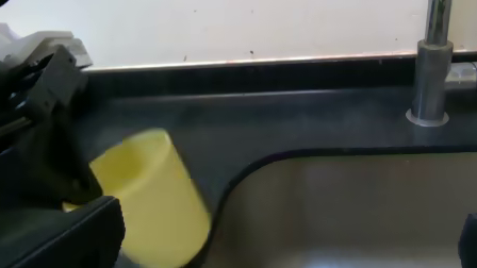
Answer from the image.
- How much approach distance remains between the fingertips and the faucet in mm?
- 297 mm
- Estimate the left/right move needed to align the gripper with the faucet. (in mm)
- 151 mm to the right
